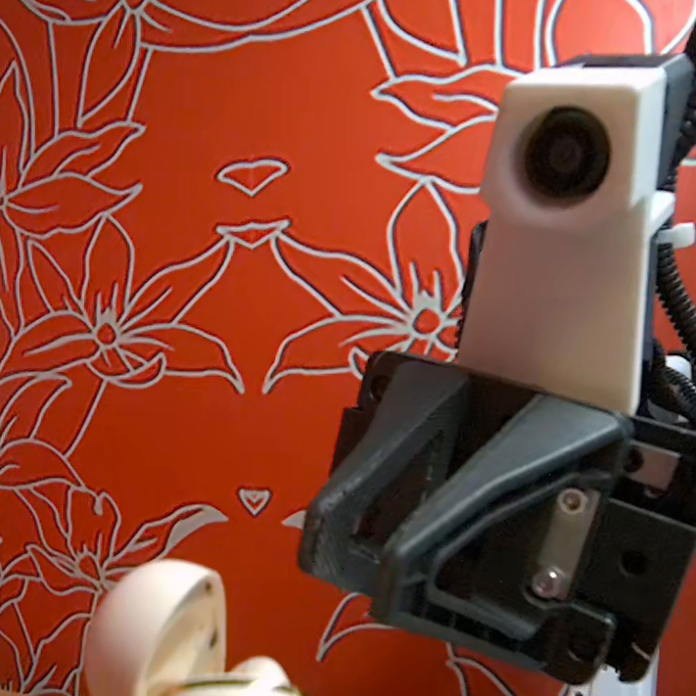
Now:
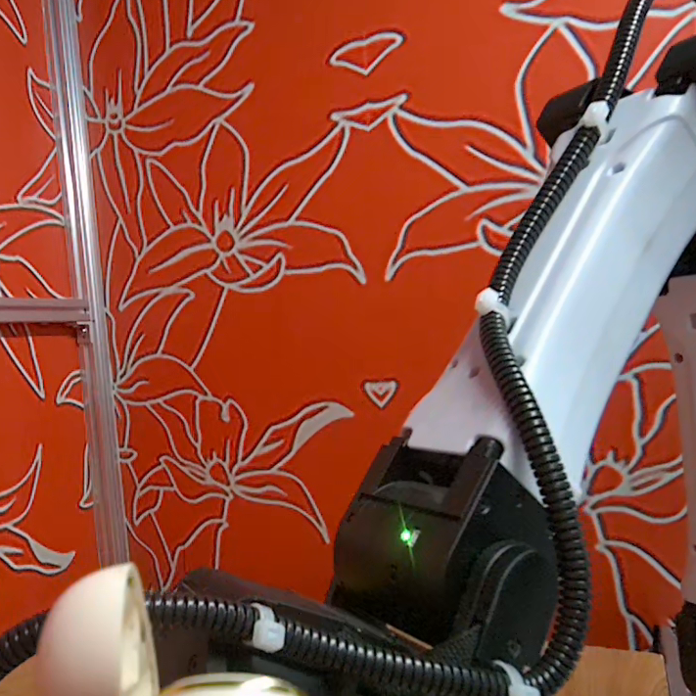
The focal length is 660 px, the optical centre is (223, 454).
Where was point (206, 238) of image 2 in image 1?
[86, 328]
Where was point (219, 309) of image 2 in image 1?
[97, 401]
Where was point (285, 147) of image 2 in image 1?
[171, 251]
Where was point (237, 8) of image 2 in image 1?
[128, 109]
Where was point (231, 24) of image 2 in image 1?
[122, 124]
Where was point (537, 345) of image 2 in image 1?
moved
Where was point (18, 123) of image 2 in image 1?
out of view
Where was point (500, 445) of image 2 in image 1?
moved
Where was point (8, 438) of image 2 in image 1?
out of view
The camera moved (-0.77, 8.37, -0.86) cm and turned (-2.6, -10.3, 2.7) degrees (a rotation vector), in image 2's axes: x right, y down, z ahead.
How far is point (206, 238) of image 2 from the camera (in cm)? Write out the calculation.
In image 1: (86, 328)
Lens distortion: small, but non-square pixels can throw off triangulation
Depth by eye: about 90.6 cm
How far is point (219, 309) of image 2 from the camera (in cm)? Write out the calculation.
In image 1: (97, 401)
Lens distortion: small, but non-square pixels can throw off triangulation
Depth by eye: about 91.4 cm
